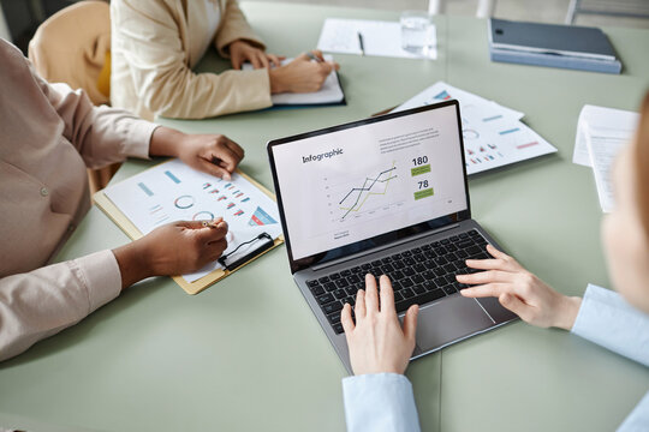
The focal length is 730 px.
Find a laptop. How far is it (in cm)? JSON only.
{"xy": [383, 221], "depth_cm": 110.9}
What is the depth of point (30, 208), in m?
1.16
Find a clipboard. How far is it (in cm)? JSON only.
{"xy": [179, 279], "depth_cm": 109.6}
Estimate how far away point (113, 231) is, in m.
1.17
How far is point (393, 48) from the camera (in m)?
1.64
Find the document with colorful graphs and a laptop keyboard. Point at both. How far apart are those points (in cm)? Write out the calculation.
Document with colorful graphs: pixel (196, 205), depth ≈ 120.6 cm
Laptop keyboard: pixel (405, 275), depth ≈ 108.1 cm
Offset across the image ≈ 34.6 cm
Depth offset = 120.6 - 108.1 = 12.5 cm
Distance = √(offset across the image² + depth offset²) = √(34.6² + 12.5²) = 36.8 cm
